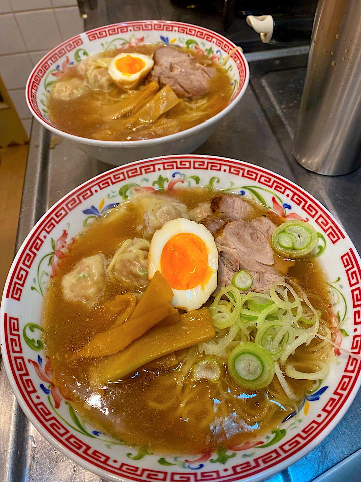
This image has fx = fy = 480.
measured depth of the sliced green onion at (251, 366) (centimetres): 28.1
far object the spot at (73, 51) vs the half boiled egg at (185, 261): spot at (73, 51)
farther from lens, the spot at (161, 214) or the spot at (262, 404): spot at (161, 214)
